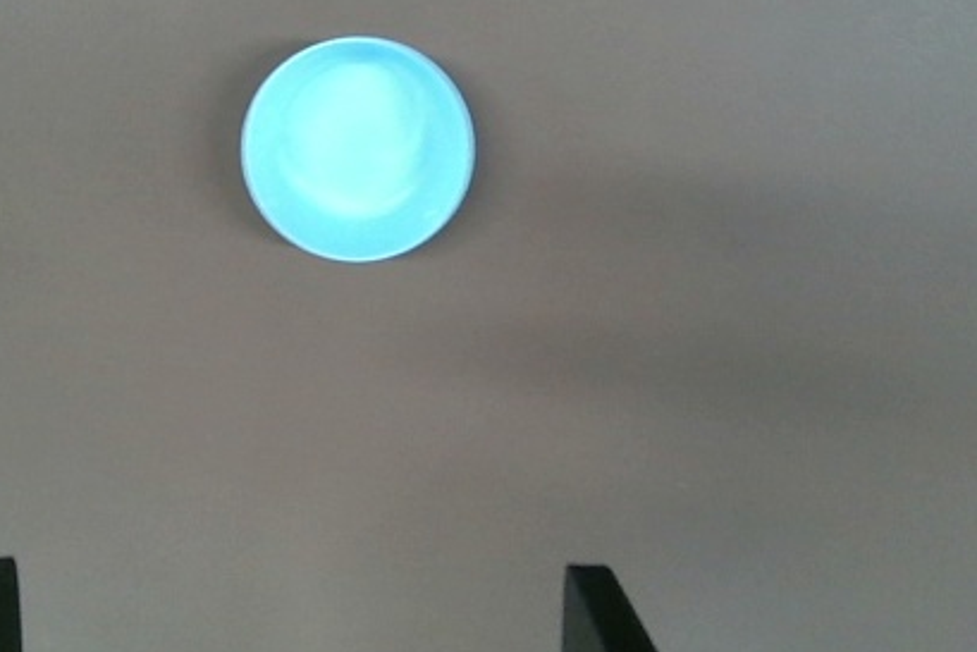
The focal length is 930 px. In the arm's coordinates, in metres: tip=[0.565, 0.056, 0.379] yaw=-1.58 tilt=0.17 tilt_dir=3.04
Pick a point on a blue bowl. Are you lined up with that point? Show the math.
Blue bowl: at (359, 125)
Going straight down, the gripper lands at: (346, 164)
Offset right in the picture: about 0.008 m
Offset up in the picture: about 0.023 m
Picture right, in the arm's axes = (cos(yaw), sin(yaw)) = (cos(-1.58), sin(-1.58)) = (-0.009, -1.000)
Picture up, in the arm's axes = (-sin(yaw), cos(yaw)) = (1.000, -0.009)
Move = offset right * picture right + offset up * picture up = 0.008 * (-0.009, -1.000) + 0.023 * (1.000, -0.009) = (0.023, -0.008) m
Target = tip + move = (0.565, 0.056) + (0.023, -0.008) = (0.588, 0.048) m
Length of the move = sqrt(0.023^2 + (-0.008)^2) = 0.024 m
Lined up (within 0.02 m)? 0.024 >= 0.02, so no
